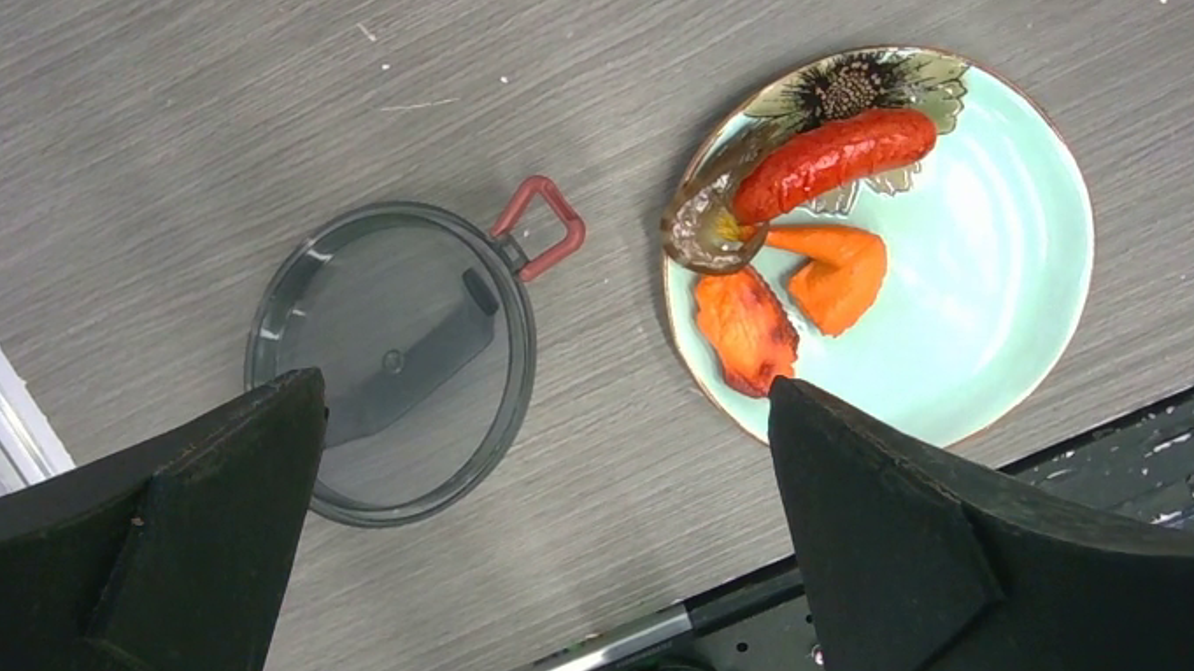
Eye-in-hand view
the red sausage width estimate (inches) = 1.1
the red sausage longest dimension (inches) = 3.4
estimated depth of the top lid near <395, 309> (inches) = 14.9
measured distance the plate near <952, 347> to the red sausage near <859, 146> (inches) = 4.8
